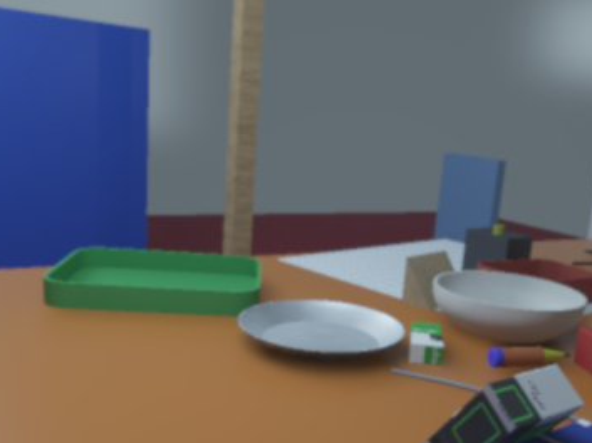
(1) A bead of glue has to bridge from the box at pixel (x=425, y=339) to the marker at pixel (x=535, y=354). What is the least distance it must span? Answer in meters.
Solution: 0.042
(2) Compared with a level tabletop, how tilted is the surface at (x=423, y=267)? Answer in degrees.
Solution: 54
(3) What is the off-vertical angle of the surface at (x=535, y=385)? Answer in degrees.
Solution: 53
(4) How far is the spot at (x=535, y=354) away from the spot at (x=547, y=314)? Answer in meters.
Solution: 0.053
